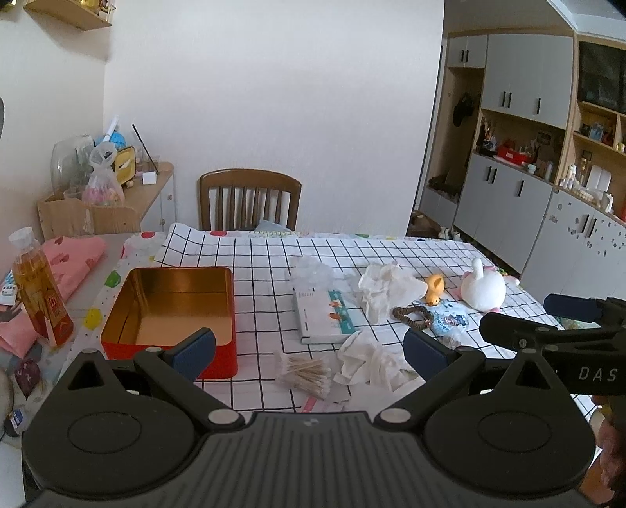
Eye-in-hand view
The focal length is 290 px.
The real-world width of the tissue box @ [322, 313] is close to 0.08 metres.
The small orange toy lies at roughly 0.60 metres from the camera.
